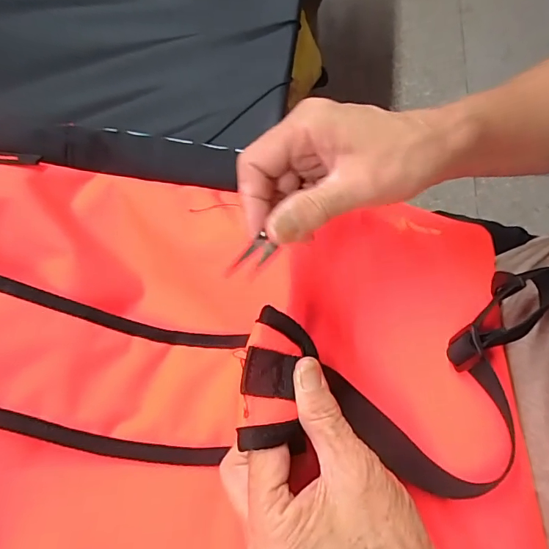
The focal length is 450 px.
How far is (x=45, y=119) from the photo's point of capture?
0.426 metres

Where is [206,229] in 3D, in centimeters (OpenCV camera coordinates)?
(-4.9, -3.5, 33.6)

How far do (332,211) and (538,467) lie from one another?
21.8 cm

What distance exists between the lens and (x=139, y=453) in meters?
0.290

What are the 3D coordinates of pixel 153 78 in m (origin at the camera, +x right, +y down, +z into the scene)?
(-0.115, -0.192, 0.432)

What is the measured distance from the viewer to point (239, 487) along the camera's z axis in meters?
0.248

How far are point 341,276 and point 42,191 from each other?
21.9cm

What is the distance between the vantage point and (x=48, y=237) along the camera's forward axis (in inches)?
12.63

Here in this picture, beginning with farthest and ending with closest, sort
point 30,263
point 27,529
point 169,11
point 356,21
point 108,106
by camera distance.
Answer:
point 356,21
point 169,11
point 108,106
point 30,263
point 27,529

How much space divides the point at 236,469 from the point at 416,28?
164.9cm

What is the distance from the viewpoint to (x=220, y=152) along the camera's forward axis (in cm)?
36.9

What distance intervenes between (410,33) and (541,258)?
1404 mm

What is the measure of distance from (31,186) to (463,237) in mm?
320

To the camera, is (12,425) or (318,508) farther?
(12,425)

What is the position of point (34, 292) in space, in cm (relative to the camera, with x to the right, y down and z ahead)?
(-14.9, 0.9, 29.9)

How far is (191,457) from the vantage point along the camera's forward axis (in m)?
0.290

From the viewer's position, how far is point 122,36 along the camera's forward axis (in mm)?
453

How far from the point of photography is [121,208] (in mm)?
342

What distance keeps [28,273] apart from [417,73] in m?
1.423

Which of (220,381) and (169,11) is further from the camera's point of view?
(169,11)

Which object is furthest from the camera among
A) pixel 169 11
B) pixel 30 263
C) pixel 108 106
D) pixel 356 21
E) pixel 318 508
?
pixel 356 21

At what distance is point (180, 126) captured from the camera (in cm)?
41.0

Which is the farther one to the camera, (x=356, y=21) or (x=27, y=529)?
(x=356, y=21)
